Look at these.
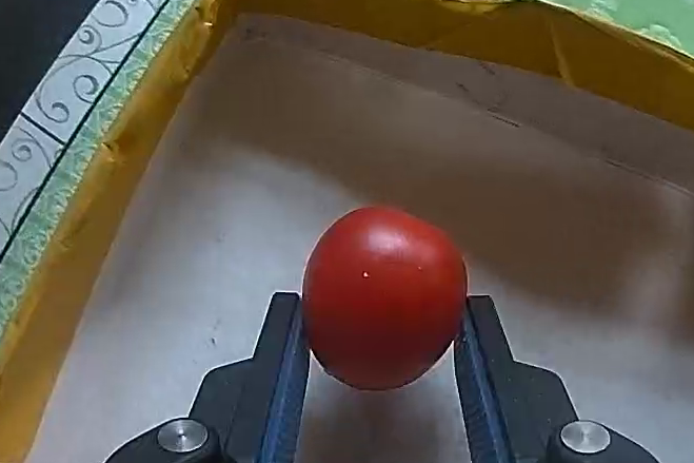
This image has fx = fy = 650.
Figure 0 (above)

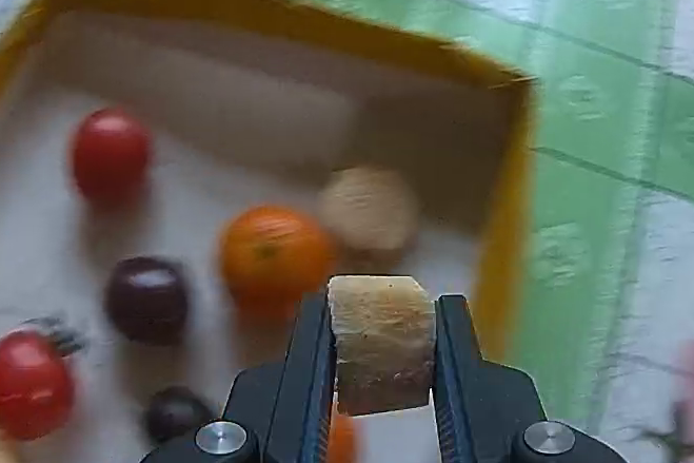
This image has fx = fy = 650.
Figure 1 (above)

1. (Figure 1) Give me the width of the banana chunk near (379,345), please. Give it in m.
~0.017 m
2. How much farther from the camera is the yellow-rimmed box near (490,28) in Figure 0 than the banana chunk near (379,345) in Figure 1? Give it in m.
0.023 m
